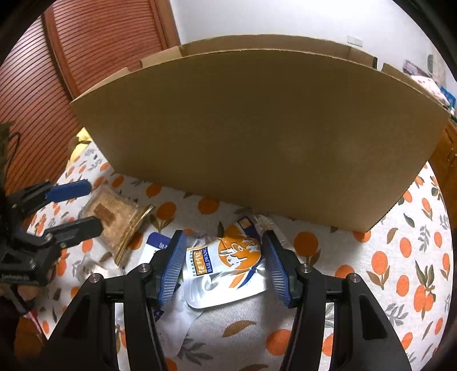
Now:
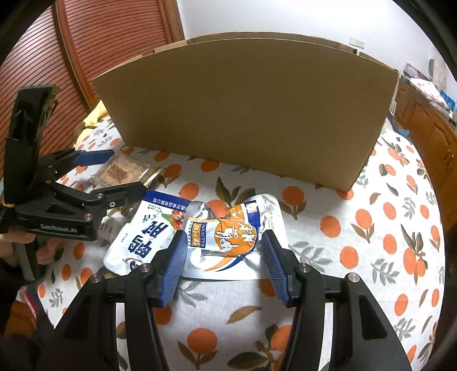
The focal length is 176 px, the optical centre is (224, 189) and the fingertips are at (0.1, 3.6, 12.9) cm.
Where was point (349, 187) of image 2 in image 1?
[367, 229]
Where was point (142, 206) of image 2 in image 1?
[134, 254]
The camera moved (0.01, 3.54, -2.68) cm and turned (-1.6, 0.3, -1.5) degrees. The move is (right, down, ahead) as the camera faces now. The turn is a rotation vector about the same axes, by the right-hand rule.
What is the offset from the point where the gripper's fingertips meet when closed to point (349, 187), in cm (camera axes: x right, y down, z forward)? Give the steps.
Same point in image 1: (367, 229)
Lens distortion: too large to triangulate
Depth by eye ≈ 13.5 cm
Right of the camera ≈ 11.8 cm
Down from the camera ≈ -0.2 cm
Offset = (right, down, depth) - fingertips = (11.8, -0.2, 13.5) - (0.1, 3.6, 12.9) = (11.7, -3.8, 0.6) cm
Is that point where the fingertips would close? no
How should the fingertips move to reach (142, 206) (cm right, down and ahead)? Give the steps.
Same point in image 1: (134, 254)
Lens distortion: too large to triangulate
Depth by eye ≈ 14.9 cm
Right of the camera ≈ -7.5 cm
Down from the camera ≈ 1.6 cm
Offset = (right, down, depth) - fingertips = (-7.5, 1.6, 14.9) - (0.1, 3.6, 12.9) = (-7.6, -2.0, 2.0) cm
Is that point where the fingertips would close? no
